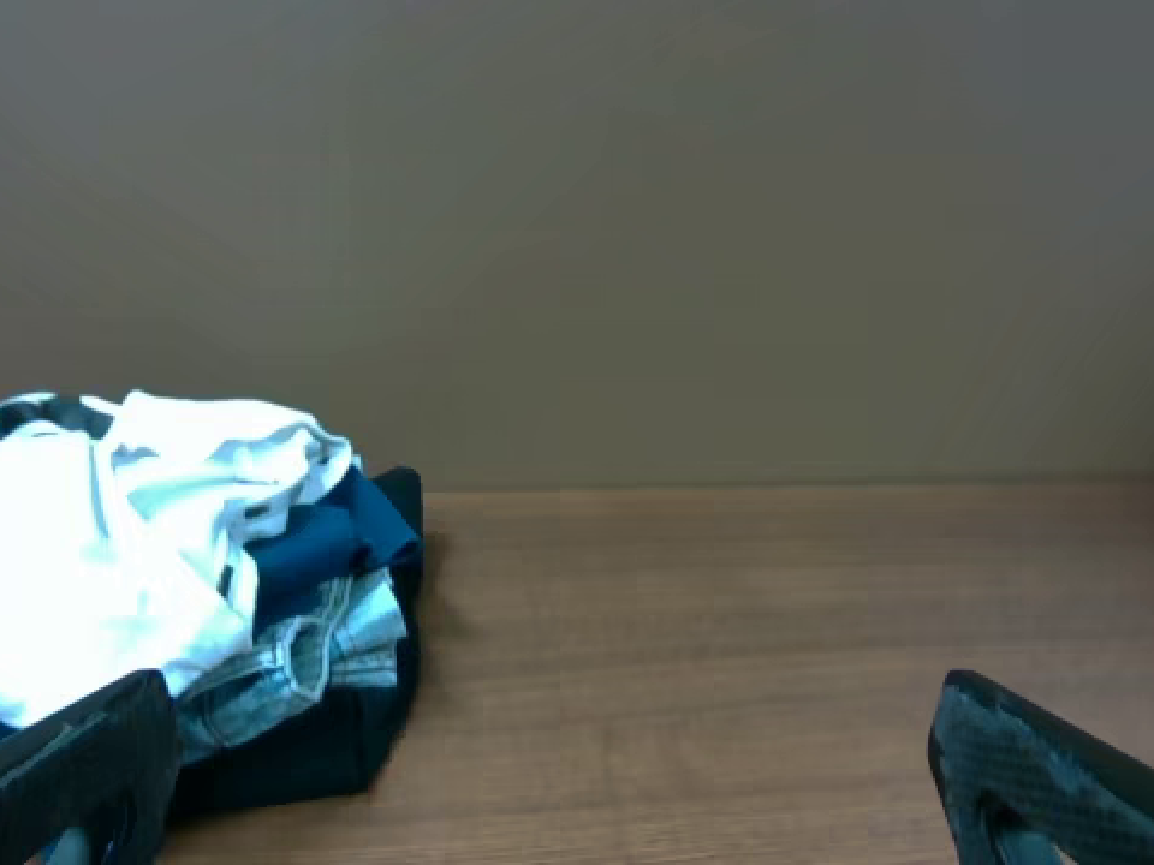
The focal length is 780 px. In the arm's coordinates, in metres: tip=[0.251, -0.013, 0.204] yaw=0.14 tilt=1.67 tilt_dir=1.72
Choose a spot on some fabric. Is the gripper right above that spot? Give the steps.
Fabric: pixel (316, 758)
Going straight down, the gripper lands: below the picture
Gap right in the picture ≈ -0.099 m
Gap up in the picture ≈ 0.192 m
Picture right, in the arm's axes = (cos(yaw), sin(yaw)) = (cos(0.14), sin(0.14)) = (0.990, 0.140)
Picture up, in the arm's axes = (-sin(yaw), cos(yaw)) = (-0.140, 0.990)
Move = gap right × picture right + gap up × picture up = -0.099 × (0.990, 0.140) + 0.192 × (-0.140, 0.990) = (-0.125, 0.176) m
Target = tip + move = (0.251, -0.013) + (-0.125, 0.176) = (0.126, 0.163) m
Length of the move = √((-0.125)² + 0.176²) = 0.216 m
Lined up (within 0.02 m)? 0.216 ≥ 0.02, so no
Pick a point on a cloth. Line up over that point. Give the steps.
Cloth: pixel (44, 537)
Going straight down, the gripper lands: below the picture
Gap right in the picture ≈ -0.188 m
Gap up in the picture ≈ 0.177 m
Picture right, in the arm's axes = (cos(yaw), sin(yaw)) = (cos(0.14), sin(0.14)) = (0.990, 0.140)
Picture up, in the arm's axes = (-sin(yaw), cos(yaw)) = (-0.140, 0.990)
Move = gap right × picture right + gap up × picture up = -0.188 × (0.990, 0.140) + 0.177 × (-0.140, 0.990) = (-0.211, 0.149) m
Target = tip + move = (0.251, -0.013) + (-0.211, 0.149) = (0.040, 0.136) m
Length of the move = √((-0.211)² + 0.149²) = 0.258 m
Lined up to begin with (within 0.02 m)? 0.258 ≥ 0.02, so no
